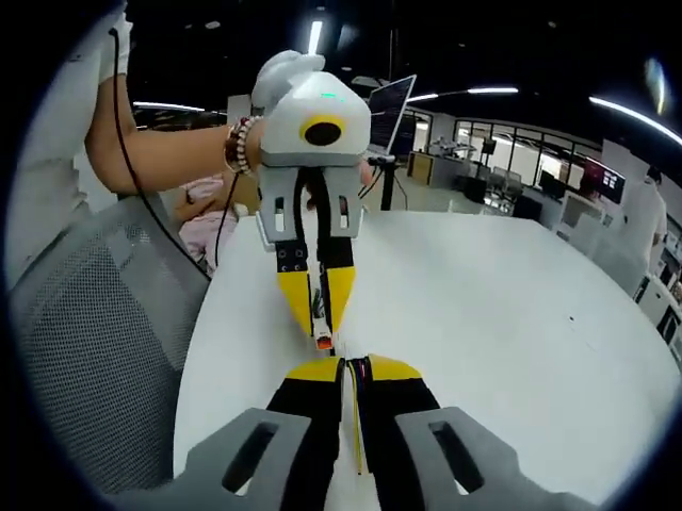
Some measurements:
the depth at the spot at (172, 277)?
approximately 23.9 cm
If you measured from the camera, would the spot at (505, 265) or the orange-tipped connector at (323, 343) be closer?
the orange-tipped connector at (323, 343)
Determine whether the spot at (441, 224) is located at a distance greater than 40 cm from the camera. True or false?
true
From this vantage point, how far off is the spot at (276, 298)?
approximately 28.4 cm
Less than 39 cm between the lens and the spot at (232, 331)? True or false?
true
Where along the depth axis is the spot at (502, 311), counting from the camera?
approximately 28.2 cm
